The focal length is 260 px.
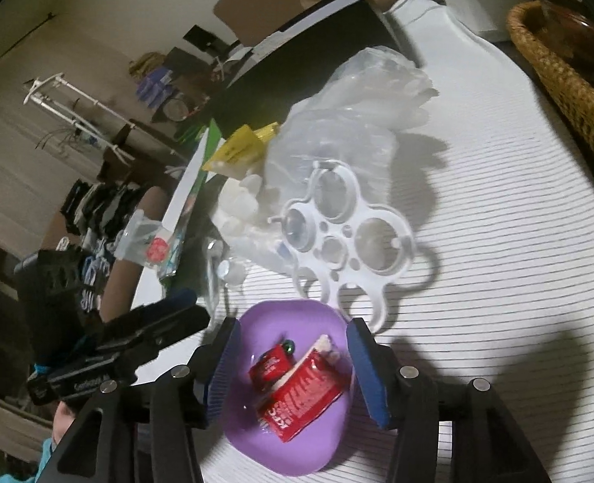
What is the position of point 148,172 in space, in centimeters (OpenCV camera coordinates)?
(-75.7, -36.3, 112.1)

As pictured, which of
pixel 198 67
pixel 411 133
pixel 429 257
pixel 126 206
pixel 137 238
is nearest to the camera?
pixel 429 257

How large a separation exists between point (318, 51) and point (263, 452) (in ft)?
1.340

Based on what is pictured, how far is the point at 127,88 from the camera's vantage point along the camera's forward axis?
4.792ft

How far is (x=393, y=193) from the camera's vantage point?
20.2 cm

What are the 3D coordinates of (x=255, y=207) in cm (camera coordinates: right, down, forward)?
(-3.9, -3.2, 23.7)

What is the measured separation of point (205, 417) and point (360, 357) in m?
0.062

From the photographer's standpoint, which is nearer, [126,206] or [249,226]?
[249,226]

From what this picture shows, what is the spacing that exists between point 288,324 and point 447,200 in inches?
6.38

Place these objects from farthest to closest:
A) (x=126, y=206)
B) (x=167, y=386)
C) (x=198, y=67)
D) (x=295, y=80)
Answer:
(x=198, y=67), (x=126, y=206), (x=295, y=80), (x=167, y=386)

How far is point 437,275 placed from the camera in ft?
0.488

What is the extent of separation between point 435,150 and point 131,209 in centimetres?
132.1

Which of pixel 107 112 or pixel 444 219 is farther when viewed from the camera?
pixel 107 112

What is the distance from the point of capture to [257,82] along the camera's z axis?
0.993 ft

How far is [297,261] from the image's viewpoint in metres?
0.202

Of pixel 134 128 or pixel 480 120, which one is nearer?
pixel 480 120

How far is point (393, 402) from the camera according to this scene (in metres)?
0.064

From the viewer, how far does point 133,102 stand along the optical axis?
1529 mm

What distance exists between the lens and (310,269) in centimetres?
19.4

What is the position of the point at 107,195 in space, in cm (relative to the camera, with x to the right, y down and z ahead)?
(-100.1, -25.9, 107.2)

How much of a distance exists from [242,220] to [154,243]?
28.4 cm

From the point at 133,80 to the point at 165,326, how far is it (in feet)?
7.561

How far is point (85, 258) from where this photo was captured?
92.0 cm
